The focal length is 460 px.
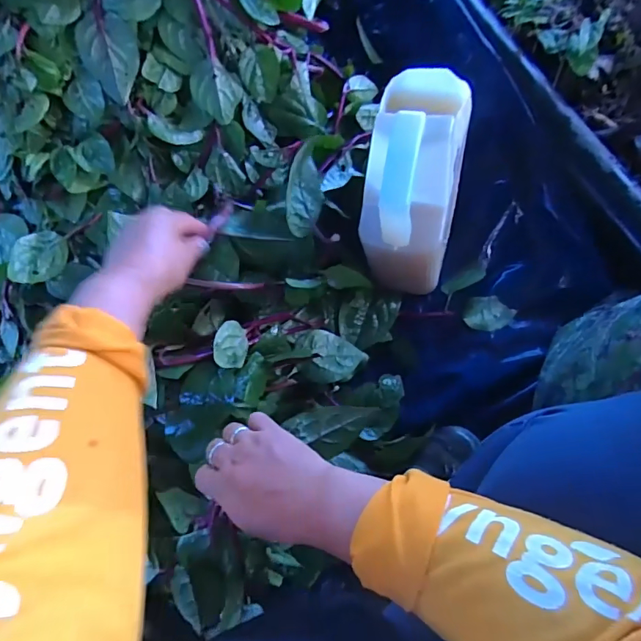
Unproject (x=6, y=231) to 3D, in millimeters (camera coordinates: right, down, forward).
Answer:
(-394, -112, 580)

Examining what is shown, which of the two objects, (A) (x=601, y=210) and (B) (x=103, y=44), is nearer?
(B) (x=103, y=44)

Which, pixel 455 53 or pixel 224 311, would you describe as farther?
pixel 455 53

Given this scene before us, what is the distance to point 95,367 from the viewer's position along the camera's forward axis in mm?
320

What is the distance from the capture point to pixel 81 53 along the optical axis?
21.17 inches

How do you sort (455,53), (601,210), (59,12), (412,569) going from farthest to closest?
(455,53), (601,210), (59,12), (412,569)

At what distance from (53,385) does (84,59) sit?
1.422 ft

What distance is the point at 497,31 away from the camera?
694 millimetres

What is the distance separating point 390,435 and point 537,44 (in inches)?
24.17

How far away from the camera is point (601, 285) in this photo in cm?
64.3

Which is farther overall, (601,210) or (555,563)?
(601,210)

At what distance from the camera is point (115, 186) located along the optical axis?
594mm

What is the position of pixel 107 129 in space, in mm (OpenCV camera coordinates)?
(-263, -236, 571)

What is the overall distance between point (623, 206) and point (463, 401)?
1.097 ft

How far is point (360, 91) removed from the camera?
0.69m

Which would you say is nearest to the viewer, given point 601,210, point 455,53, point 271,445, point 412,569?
point 412,569

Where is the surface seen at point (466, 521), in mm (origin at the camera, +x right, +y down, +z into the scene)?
(95, 131, 302)

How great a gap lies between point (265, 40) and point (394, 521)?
56.2 cm

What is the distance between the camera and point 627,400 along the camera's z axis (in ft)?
1.11

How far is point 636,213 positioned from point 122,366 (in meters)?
0.64

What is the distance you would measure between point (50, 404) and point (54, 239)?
1.194 ft

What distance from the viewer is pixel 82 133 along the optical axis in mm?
574

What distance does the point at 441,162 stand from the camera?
493 mm
